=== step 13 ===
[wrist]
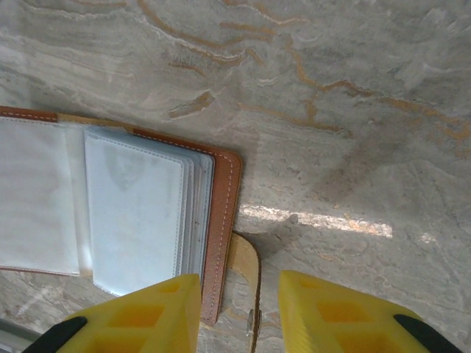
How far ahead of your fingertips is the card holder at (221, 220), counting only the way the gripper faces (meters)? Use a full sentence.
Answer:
Along where the gripper points, the separation between its tips and the card holder at (221, 220) is 0.047 m.
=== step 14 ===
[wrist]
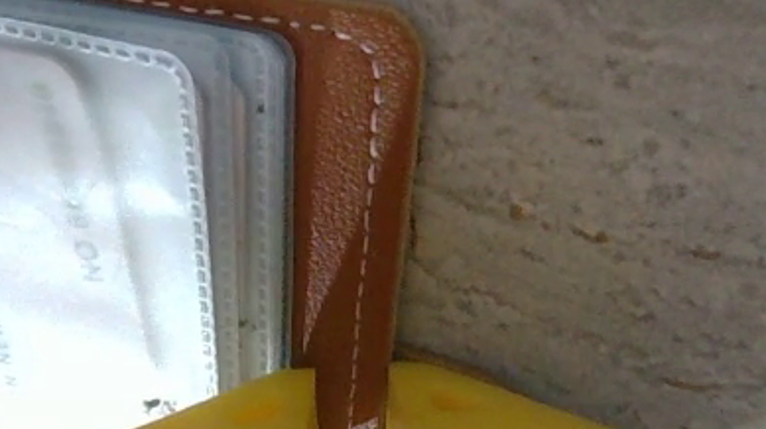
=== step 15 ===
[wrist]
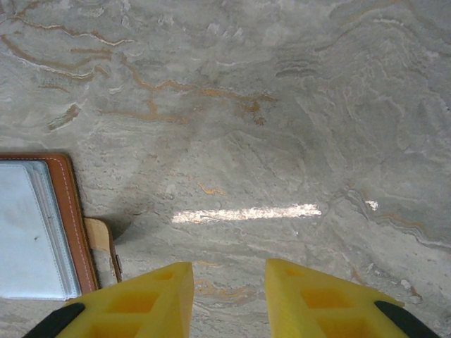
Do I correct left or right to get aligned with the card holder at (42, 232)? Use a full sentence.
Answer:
The card holder at (42, 232) lies to the gripper's left.
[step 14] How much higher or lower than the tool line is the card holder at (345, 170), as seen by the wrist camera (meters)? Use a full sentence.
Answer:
In the eye-in-hand camera, the up/down gap between the gripper's aim and the card holder at (345, 170) is 0.032 m up.
